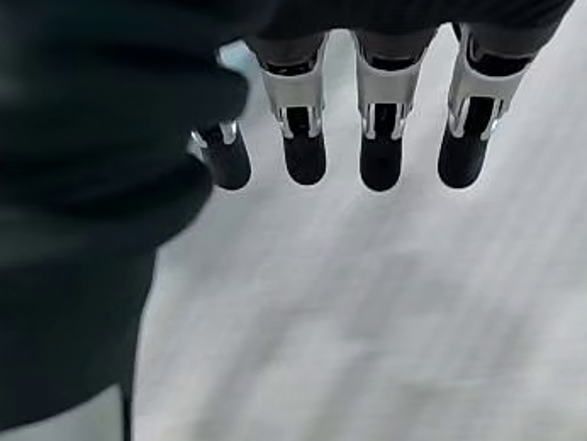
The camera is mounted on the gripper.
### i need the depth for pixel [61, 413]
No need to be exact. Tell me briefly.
Around 6cm.

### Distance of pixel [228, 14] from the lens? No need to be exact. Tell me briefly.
That's 7cm.

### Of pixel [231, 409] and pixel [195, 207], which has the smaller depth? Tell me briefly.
It looks like pixel [195, 207] is nearer.

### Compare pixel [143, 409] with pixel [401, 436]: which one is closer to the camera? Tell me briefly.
Pixel [401, 436], it seems.

